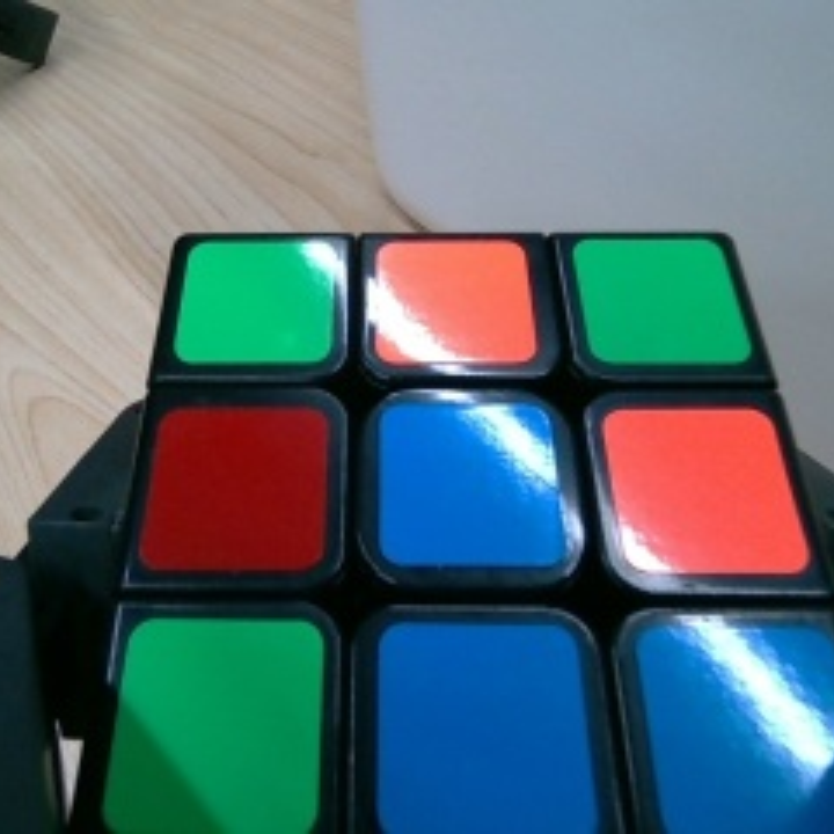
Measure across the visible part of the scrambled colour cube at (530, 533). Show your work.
Real size ≈ 6.0 cm
Opposite edges: (126, 533), (818, 533)
Apparent size = 818 − 126 = 692 px
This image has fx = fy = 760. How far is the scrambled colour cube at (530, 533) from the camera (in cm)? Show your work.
Distance = focal length × real size / apparent size = 760 × 6.0 / 692 = 6.6 cm
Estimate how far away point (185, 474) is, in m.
0.069
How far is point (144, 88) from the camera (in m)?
0.315
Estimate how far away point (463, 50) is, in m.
0.169
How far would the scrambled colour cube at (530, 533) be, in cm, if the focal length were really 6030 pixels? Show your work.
Distance = focal length × real size / apparent size = 6030 × 6.0 / 692 = 52.3 cm
